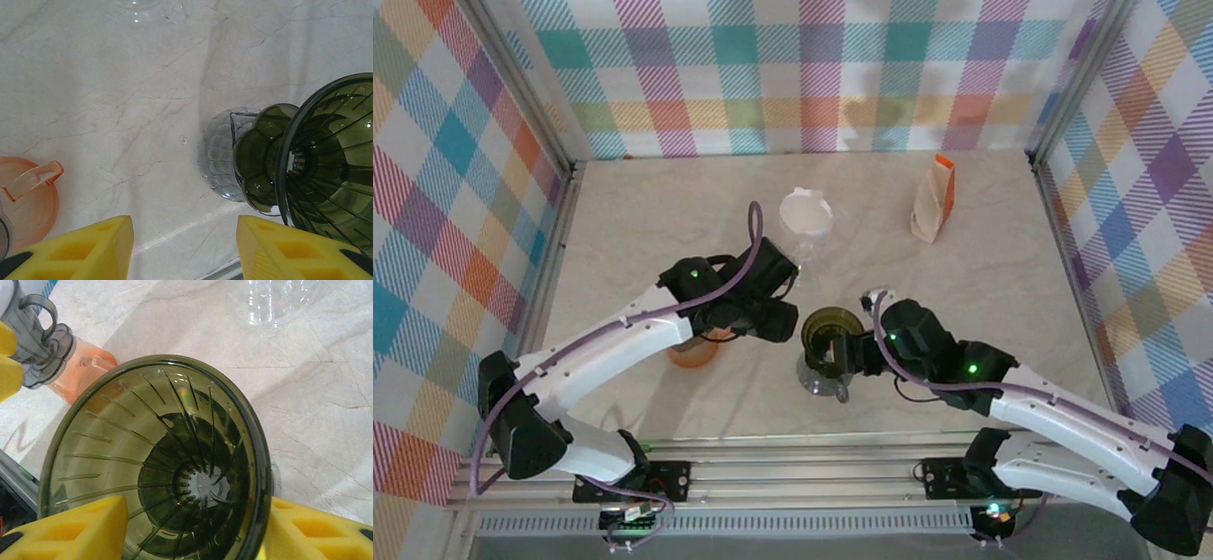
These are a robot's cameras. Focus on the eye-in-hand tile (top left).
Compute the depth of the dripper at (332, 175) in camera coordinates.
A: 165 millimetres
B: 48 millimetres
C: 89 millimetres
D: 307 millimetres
A
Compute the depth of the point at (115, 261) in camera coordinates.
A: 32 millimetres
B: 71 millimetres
B
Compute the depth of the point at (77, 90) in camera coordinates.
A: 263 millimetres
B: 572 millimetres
A
